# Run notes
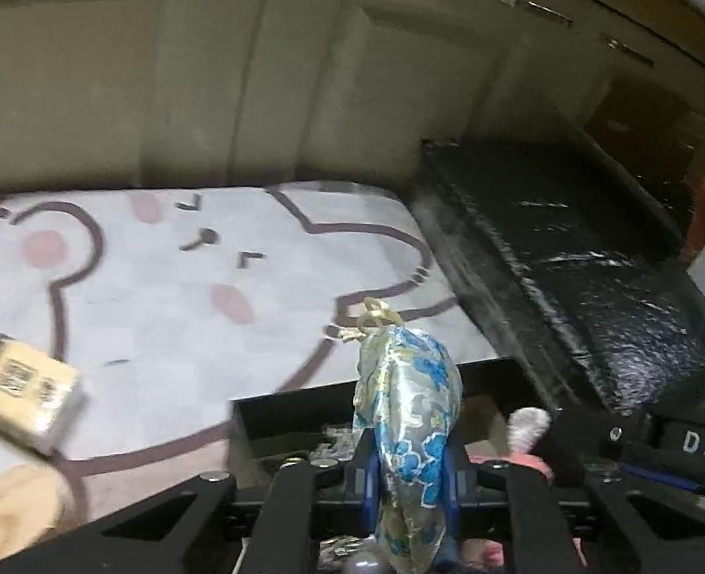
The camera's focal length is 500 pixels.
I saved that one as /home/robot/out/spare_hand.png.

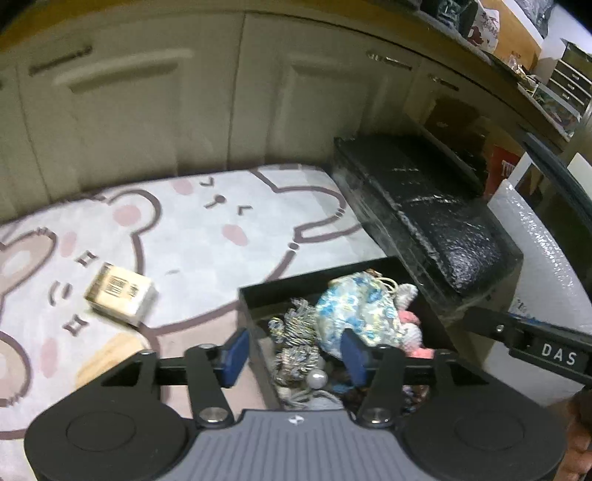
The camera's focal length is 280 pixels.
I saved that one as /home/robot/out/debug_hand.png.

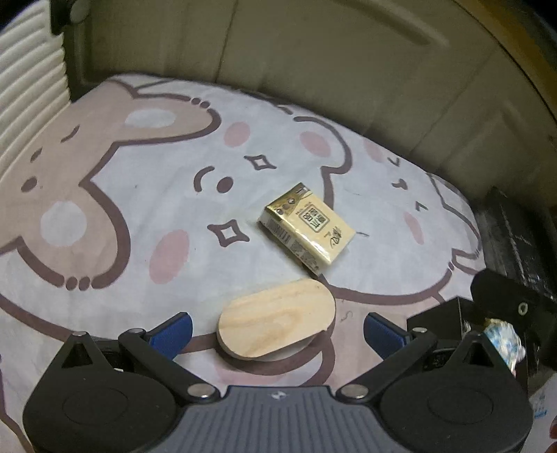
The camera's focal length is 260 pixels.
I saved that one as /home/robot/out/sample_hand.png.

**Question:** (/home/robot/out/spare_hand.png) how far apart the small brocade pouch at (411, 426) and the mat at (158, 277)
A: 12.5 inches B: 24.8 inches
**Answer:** A

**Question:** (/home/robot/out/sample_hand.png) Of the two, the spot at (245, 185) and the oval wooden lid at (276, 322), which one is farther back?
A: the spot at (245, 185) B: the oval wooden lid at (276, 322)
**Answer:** A

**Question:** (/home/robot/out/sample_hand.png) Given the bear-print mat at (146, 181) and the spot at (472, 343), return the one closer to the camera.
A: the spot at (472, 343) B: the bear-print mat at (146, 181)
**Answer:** A

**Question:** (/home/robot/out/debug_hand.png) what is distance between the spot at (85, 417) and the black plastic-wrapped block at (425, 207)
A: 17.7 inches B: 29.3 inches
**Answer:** A

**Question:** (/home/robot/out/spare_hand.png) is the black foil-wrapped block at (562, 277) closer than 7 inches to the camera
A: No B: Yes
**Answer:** A

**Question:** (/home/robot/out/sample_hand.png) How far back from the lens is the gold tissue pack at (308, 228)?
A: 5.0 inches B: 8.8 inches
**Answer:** B

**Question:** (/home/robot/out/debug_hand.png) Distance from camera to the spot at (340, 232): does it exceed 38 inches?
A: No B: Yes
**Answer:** A

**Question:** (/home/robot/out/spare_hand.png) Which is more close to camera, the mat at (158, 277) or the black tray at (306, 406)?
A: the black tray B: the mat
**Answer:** A

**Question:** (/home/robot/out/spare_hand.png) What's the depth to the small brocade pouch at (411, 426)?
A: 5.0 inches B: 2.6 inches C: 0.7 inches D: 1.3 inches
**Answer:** A

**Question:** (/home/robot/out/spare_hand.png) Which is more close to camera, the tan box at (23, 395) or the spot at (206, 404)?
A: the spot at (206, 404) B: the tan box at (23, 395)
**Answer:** B

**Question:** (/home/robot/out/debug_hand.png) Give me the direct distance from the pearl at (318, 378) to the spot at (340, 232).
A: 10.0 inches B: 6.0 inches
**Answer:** A

